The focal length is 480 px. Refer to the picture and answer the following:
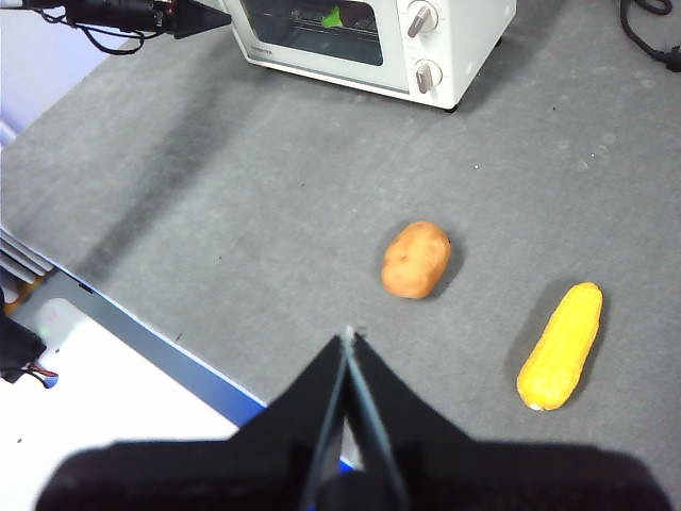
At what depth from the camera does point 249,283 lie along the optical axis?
0.573m

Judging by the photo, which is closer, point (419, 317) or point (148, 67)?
point (419, 317)

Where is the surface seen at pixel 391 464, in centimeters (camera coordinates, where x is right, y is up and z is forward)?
(0.7, -3.3, 7.5)

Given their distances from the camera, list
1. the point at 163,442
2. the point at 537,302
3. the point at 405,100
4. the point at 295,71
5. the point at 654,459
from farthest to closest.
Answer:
the point at 295,71 → the point at 405,100 → the point at 537,302 → the point at 654,459 → the point at 163,442

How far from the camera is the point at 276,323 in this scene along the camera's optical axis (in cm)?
53.7

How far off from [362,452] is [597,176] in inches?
21.41

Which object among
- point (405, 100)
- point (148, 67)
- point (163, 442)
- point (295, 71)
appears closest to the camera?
point (163, 442)

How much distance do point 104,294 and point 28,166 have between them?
335 mm

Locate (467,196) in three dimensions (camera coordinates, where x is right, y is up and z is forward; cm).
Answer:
(14.2, 6.8, 57.3)

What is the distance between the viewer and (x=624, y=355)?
0.442 meters

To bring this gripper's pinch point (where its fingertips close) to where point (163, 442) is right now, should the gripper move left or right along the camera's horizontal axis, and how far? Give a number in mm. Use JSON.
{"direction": "left", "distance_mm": 22}

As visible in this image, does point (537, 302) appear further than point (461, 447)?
Yes

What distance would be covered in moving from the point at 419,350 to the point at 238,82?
0.543 metres

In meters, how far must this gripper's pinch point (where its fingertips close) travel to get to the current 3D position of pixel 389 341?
0.372

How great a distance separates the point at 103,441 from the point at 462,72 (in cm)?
58.5

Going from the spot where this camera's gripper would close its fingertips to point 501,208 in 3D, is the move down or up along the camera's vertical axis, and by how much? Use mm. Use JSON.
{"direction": "up", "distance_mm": 78}

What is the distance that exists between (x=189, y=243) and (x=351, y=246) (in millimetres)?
218

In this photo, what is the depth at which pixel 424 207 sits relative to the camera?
1.896 feet

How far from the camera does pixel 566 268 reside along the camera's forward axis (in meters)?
0.498

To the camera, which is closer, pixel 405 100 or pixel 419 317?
pixel 419 317

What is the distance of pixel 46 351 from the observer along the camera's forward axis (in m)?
0.577

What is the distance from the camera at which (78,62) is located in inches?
54.09

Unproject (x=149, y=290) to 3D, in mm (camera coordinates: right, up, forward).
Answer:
(-248, -45, 599)

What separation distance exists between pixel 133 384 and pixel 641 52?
753 mm

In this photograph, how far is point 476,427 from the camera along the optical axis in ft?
1.432

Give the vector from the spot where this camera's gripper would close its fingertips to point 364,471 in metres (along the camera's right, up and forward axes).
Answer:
(0.003, -0.017, -0.038)

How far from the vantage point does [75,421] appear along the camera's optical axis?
20.50 inches
